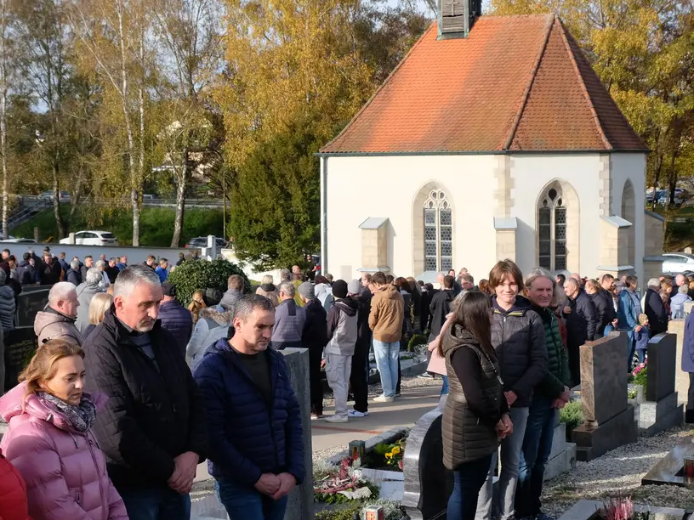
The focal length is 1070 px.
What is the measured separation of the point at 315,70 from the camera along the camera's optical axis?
37358 mm

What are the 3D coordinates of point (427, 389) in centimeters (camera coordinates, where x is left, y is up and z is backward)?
(-119, -192, -1585)

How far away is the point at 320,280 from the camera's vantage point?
19.8 metres

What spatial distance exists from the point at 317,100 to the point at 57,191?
41.7 ft

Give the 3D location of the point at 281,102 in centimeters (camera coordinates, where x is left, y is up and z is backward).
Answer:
(229, 549, -3725)

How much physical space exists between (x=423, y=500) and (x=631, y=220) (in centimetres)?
2393

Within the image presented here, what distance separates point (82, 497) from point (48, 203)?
1808 inches

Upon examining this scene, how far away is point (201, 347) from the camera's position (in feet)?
35.5

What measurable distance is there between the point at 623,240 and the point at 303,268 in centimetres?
1050

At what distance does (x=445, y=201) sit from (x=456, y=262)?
1.77 metres

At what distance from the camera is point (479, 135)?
30.4 m

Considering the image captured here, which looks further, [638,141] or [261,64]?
[261,64]

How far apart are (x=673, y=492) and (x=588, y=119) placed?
2206 centimetres

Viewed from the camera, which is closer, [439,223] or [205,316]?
[205,316]

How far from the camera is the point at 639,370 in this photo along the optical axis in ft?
49.6

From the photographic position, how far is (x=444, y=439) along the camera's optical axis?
7.06 metres

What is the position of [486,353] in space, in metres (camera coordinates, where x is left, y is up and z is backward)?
(-0.91, -0.61, -6.99)

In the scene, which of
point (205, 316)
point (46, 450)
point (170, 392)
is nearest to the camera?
point (46, 450)

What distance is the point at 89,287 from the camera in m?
16.2

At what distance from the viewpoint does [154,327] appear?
530 centimetres

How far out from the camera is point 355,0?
3910cm

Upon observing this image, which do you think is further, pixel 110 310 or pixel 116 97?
pixel 116 97

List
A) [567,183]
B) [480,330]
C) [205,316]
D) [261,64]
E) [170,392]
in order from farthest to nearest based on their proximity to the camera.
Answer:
[261,64] > [567,183] > [205,316] > [480,330] > [170,392]
